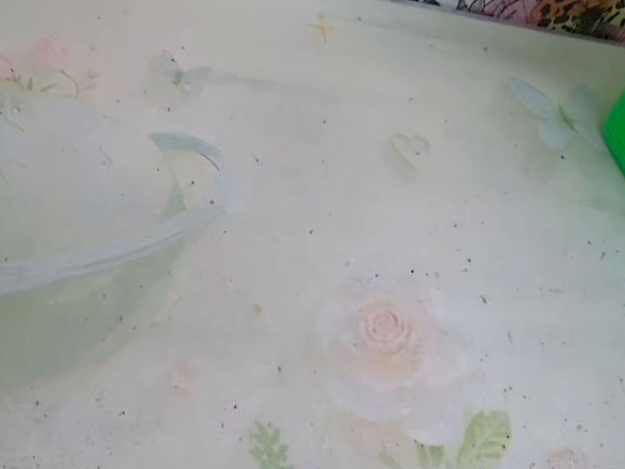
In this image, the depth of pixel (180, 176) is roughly 405 millimetres.
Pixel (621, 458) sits 402 millimetres from the camera.
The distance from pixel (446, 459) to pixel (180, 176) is 247 millimetres.
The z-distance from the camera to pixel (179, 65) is 452 millimetres.
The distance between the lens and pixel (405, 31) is 555 millimetres.
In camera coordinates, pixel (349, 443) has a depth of 351 millimetres.
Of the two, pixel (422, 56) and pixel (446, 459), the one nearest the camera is pixel (446, 459).
